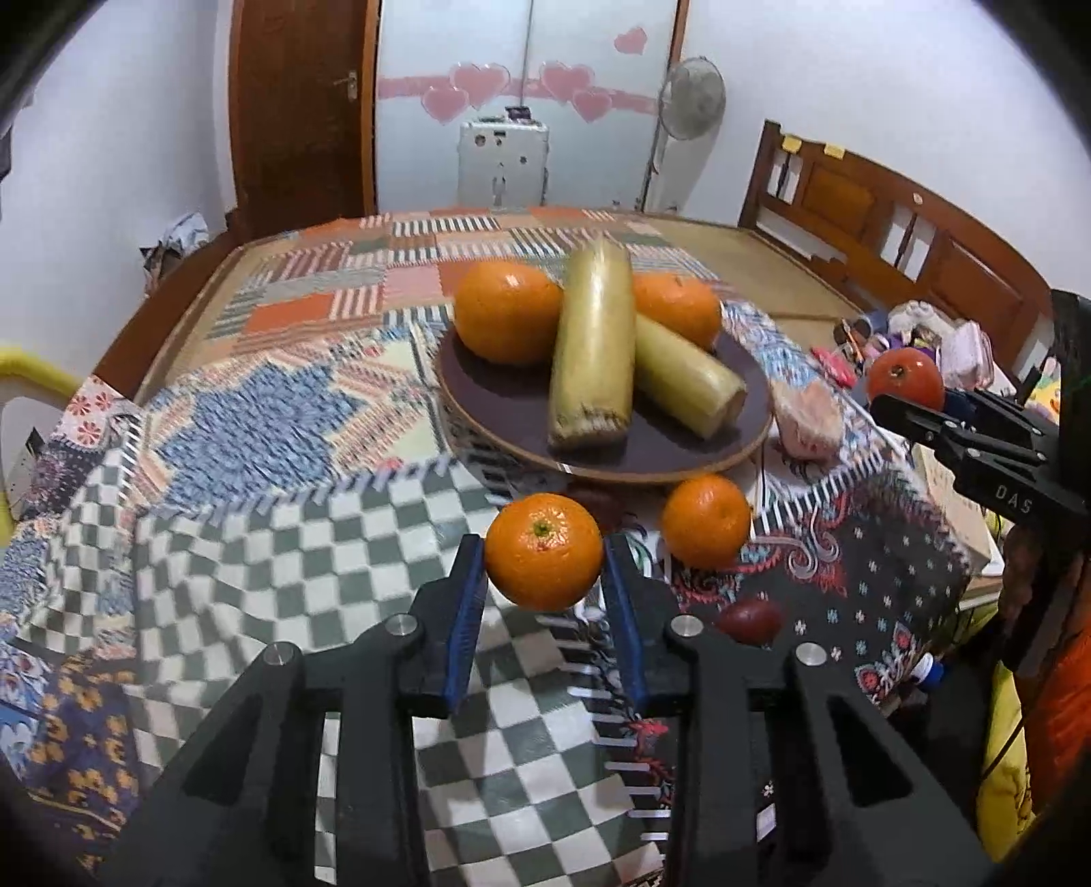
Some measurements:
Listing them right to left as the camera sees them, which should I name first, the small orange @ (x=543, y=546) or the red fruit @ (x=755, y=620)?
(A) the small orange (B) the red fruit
(B) the red fruit
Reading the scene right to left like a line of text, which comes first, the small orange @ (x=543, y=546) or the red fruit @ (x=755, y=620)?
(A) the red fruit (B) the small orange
(A) the red fruit
